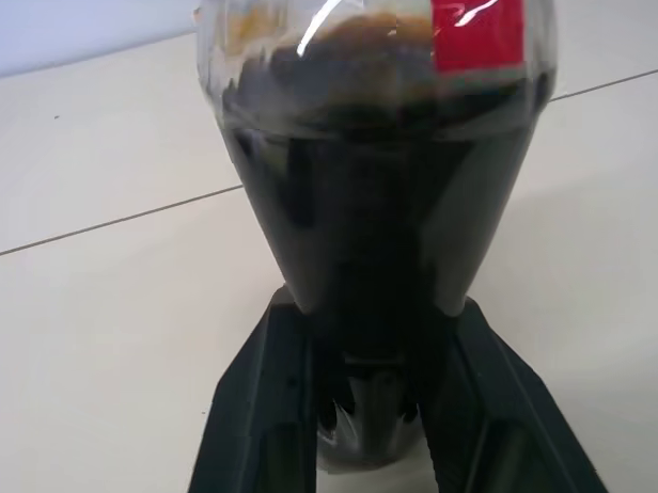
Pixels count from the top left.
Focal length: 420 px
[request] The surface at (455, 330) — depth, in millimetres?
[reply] About 70 mm.
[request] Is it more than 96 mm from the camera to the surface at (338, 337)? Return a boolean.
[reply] false
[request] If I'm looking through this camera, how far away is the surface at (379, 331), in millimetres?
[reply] 64 mm or so.
